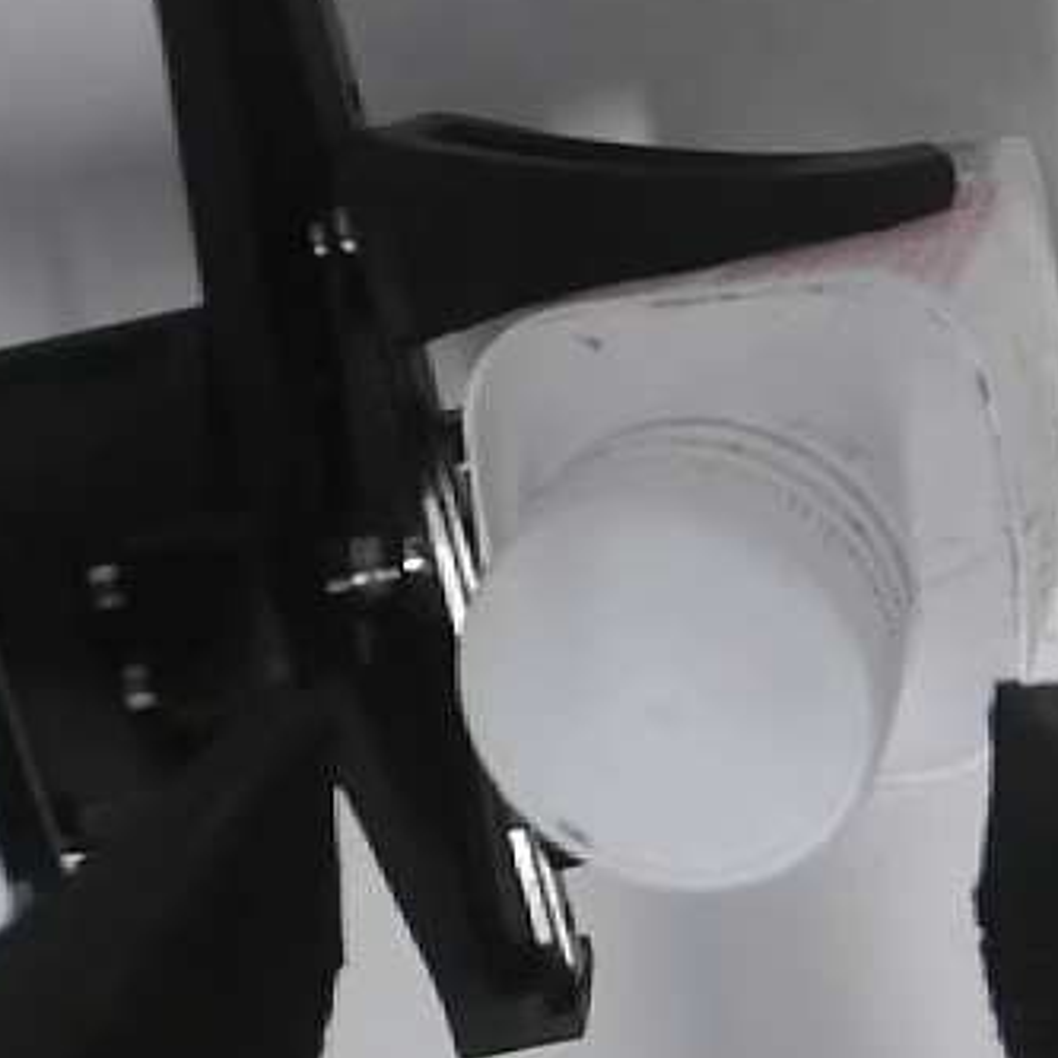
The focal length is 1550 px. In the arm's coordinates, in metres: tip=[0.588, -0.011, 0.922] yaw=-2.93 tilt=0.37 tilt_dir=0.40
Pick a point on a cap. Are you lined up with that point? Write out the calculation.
Cap: pixel (665, 678)
Spot straight below the gripper: (745, 654)
Gap right in the picture ≈ -0.007 m
Gap up in the picture ≈ -0.004 m
Picture right, in the arm's axes = (cos(yaw), sin(yaw)) = (cos(-2.93), sin(-2.93)) = (-0.978, -0.210)
Picture up, in the arm's axes = (-sin(yaw), cos(yaw)) = (0.210, -0.978)
Move = gap right × picture right + gap up × picture up = -0.007 × (-0.978, -0.210) + (-0.004) × (0.210, -0.978) = (0.006, 0.005) m
Goal = tip + move = (0.588, -0.011) + (0.006, 0.005) = (0.594, -0.006) m
Distance to move = √(0.006² + 0.005²) = 0.008 m
Lined up (within 0.02 m)? 0.008 < 0.02, so yes
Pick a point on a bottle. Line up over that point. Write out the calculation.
Bottle: pixel (938, 427)
Spot straight below the gripper: (745, 654)
Gap right in the picture ≈ 0.010 m
Gap up in the picture ≈ 0.009 m
Picture right, in the arm's axes = (cos(yaw), sin(yaw)) = (cos(-2.93), sin(-2.93)) = (-0.978, -0.210)
Picture up, in the arm's axes = (-sin(yaw), cos(yaw)) = (0.210, -0.978)
Move = gap right × picture right + gap up × picture up = 0.010 × (-0.978, -0.210) + 0.009 × (0.210, -0.978) = (-0.008, -0.011) m
Goal = tip + move = (0.588, -0.011) + (-0.008, -0.011) = (0.580, -0.022) m
Distance to move = √((-0.008)² + (-0.011)²) = 0.014 m
Already lined up (within 0.02 m)? 0.014 < 0.02, so yes
